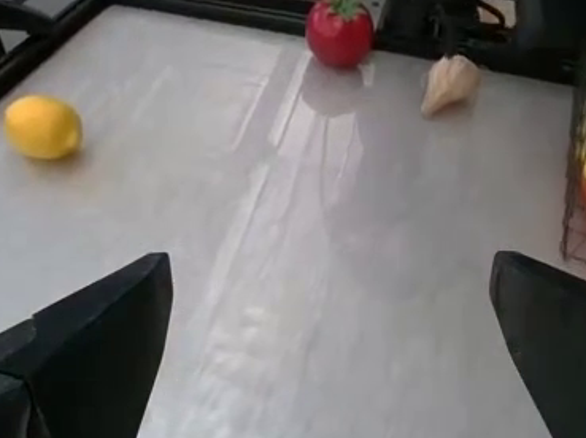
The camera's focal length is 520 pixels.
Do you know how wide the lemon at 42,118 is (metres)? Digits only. 0.057
